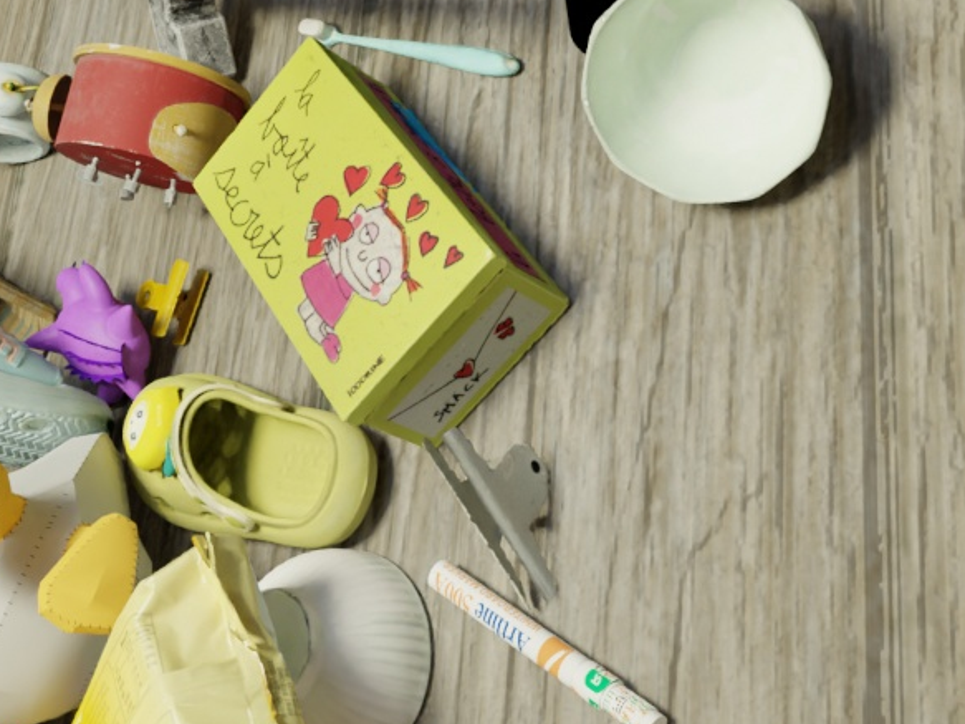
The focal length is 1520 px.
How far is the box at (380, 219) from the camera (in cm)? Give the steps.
Opposite edges: (248, 110), (488, 395)
Real span parallel to the image plane ~ 20.8 cm
Span in the image = sqrt((488 - 248)**2 + (395 - 110)**2) = 373 px
Depth = focal length * real span / span in the image = 1520 * 20.8 / 373 = 84.8 cm
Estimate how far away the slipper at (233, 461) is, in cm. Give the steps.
Opposite edges: (122, 428), (373, 500)
Real span parallel to the image plane ~ 14.8 cm
Span in the image = sqrt((373 - 122)**2 + (500 - 428)**2) = 261 px
Depth = focal length * real span / span in the image = 1520 * 14.8 / 261 = 86.2 cm
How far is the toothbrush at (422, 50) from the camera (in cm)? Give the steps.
Opposite edges: (297, 29), (523, 68)
Real span parallel to the image plane ~ 14.0 cm
Span in the image = sqrt((523 - 297)**2 + (68 - 29)**2) = 229 px
Depth = focal length * real span / span in the image = 1520 * 14.0 / 229 = 92.9 cm
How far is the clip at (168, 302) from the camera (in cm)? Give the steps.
Opposite edges: (183, 259), (155, 339)
Real span parallel to the image plane ~ 5.4 cm
Span in the image = sqrt((183 - 155)**2 + (339 - 259)**2) = 85 px
Depth = focal length * real span / span in the image = 1520 * 5.4 / 85 = 96.6 cm
